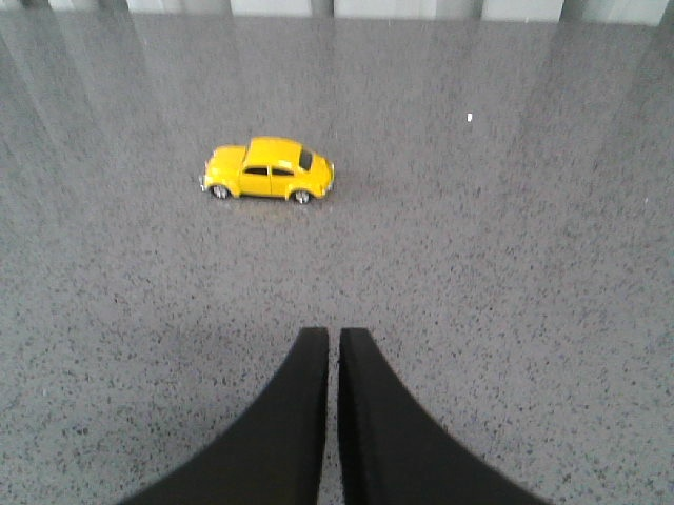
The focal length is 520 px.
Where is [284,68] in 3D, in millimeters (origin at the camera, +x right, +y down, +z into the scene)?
(-53, -187, 568)

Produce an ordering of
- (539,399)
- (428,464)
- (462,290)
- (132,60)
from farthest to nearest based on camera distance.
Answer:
1. (132,60)
2. (462,290)
3. (539,399)
4. (428,464)

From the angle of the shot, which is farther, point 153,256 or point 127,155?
point 127,155

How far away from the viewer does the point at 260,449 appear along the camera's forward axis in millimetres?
68

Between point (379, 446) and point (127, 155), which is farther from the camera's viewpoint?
point (127, 155)

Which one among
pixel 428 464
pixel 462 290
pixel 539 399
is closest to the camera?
pixel 428 464

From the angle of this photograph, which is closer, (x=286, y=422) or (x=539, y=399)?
(x=286, y=422)

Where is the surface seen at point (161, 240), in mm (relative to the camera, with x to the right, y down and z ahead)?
(-134, 0, 406)

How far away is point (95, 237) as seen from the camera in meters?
0.41

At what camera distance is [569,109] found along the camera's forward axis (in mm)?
515

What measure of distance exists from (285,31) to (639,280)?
0.46 metres

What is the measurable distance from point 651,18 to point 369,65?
1.172 feet

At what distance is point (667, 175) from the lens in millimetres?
452

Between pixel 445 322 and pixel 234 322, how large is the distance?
145 millimetres

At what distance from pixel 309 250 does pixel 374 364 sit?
1.000 ft

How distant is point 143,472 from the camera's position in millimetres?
293

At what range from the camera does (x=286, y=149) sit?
42.1 centimetres

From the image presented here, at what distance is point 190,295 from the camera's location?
371 mm

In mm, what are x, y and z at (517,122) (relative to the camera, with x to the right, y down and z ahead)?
(177, -114, 502)

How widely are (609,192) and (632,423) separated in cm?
20.4

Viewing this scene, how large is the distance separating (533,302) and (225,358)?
21.4 cm

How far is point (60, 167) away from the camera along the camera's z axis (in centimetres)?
46.0

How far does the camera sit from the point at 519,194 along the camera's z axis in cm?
43.8
